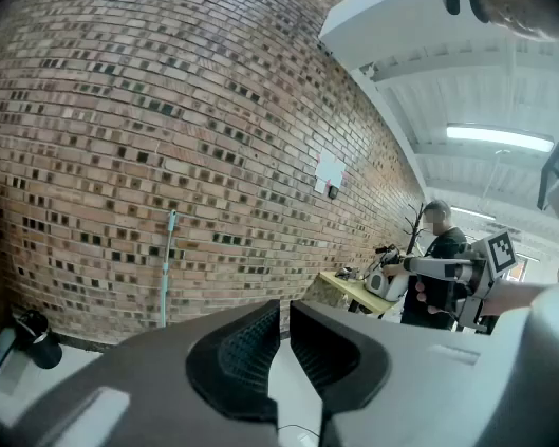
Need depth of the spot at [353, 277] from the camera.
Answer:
Roughly 1299 millimeters
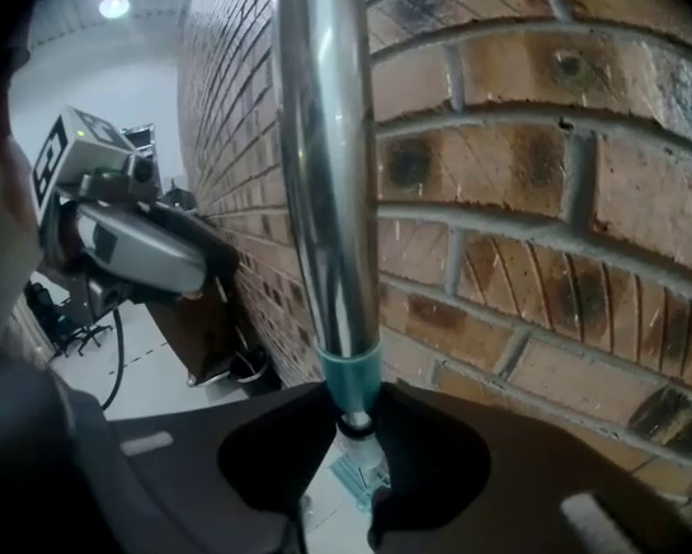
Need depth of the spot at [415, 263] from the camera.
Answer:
Roughly 147 millimeters
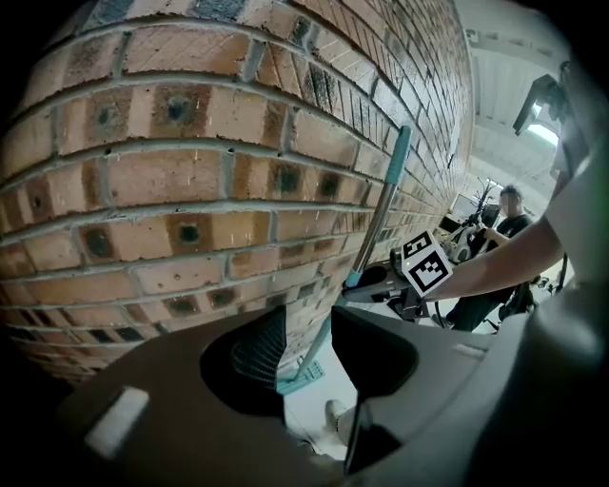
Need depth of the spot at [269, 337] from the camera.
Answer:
Roughly 71 millimeters
